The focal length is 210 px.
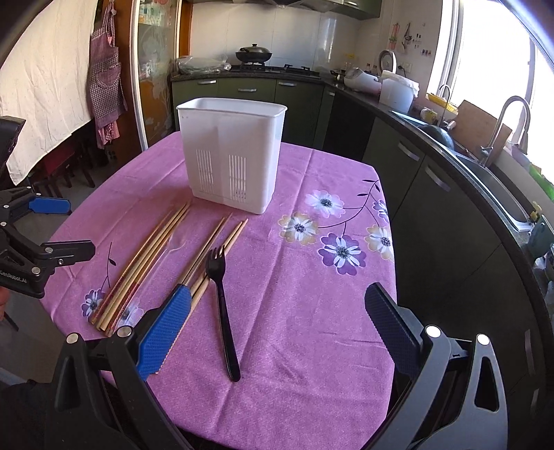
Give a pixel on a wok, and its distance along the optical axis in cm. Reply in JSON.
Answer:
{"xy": [252, 53], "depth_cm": 133.9}

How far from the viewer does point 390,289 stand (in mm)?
253

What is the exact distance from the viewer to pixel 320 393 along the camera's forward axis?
0.162 meters

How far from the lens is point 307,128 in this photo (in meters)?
1.767

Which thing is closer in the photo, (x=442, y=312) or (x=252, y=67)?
(x=442, y=312)

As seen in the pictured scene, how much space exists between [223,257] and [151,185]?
0.800 feet

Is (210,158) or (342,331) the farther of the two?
(210,158)

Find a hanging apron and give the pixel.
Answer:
(103, 76)

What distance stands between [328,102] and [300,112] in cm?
29.3

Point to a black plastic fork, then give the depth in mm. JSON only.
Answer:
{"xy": [221, 305], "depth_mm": 216}

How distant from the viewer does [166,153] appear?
0.457m

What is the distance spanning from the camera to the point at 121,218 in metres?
0.295

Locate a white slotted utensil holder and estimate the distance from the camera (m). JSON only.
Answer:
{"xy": [232, 155], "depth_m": 0.263}

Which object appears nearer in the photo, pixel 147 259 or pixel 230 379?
pixel 230 379

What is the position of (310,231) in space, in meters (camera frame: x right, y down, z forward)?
(0.053, 0.004, 0.316)

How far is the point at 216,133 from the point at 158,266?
0.612ft

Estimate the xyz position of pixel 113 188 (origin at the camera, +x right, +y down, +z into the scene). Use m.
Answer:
(-0.338, -0.083, 0.348)

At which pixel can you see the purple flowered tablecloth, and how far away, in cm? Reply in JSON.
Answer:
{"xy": [311, 311], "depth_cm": 22.8}

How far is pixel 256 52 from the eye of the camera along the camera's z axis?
4.376 feet

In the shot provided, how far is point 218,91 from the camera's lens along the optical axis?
1.442 meters

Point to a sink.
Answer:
(485, 172)

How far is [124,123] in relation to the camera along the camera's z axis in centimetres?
102.5

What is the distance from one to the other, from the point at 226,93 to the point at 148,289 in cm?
173.3
